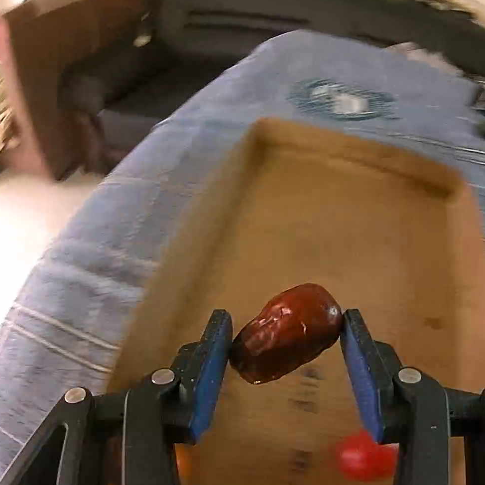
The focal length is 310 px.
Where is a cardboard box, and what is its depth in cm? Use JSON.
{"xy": [461, 261], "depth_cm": 21.8}
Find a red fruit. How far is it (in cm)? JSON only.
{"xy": [360, 455], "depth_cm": 11.5}
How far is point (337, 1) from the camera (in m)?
0.988
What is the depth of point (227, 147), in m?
0.275
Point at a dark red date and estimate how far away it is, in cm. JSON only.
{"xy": [288, 332], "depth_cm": 10.5}
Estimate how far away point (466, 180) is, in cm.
24.1
